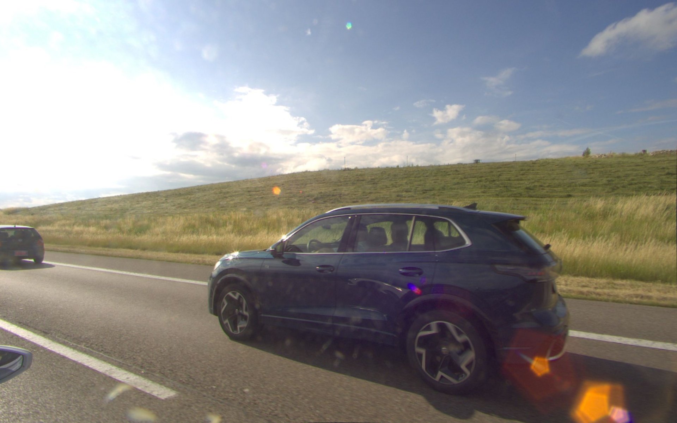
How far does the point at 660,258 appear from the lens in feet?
29.7

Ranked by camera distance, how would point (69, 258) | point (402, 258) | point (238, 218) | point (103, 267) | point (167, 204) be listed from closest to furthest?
1. point (402, 258)
2. point (103, 267)
3. point (69, 258)
4. point (238, 218)
5. point (167, 204)

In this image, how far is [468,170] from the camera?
61231 mm

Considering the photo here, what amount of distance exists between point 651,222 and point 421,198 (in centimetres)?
2130

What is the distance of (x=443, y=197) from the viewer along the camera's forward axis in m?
37.5

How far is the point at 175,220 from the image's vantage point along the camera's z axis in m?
39.1

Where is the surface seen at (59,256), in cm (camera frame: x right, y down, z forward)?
(-1294, 172, 1601)

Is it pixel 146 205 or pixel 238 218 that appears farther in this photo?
pixel 146 205

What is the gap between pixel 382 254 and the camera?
3.68m

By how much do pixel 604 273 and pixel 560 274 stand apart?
8884mm

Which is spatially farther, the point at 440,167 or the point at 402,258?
the point at 440,167

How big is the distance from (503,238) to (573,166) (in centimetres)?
5959

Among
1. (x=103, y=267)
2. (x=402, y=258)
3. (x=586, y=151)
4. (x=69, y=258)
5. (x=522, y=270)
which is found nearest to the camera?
(x=522, y=270)

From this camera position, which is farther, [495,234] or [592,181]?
[592,181]

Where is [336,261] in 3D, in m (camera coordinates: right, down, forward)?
(-0.02, 0.43, 3.61)

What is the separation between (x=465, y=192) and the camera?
3879cm

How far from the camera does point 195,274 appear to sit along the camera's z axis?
10480 millimetres

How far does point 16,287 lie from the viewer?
797 centimetres

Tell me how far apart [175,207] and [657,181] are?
2451 inches

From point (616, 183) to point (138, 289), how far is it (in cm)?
4213

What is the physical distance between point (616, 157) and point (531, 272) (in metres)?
75.9

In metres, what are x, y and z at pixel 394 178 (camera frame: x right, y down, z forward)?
(9.94, -6.72, 61.59)

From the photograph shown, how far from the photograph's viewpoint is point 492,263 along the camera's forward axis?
9.71 ft
